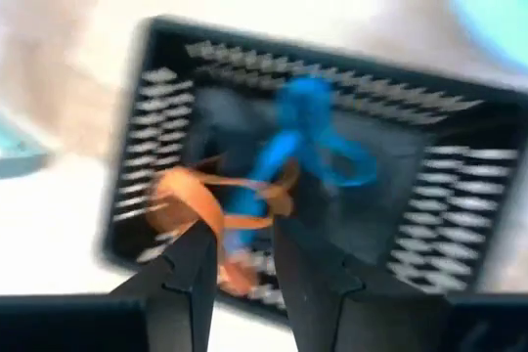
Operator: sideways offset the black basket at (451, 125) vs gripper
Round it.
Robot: Right by 0.09m.
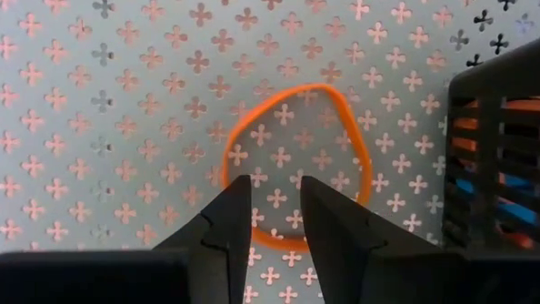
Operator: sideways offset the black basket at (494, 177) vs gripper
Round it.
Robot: Right by 0.06m.
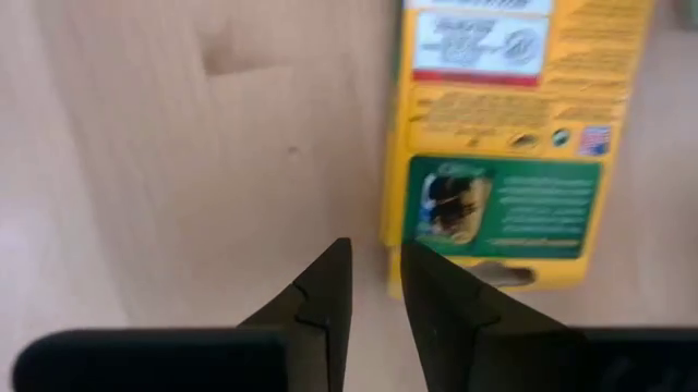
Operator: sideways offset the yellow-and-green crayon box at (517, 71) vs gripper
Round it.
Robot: Right by 0.04m.
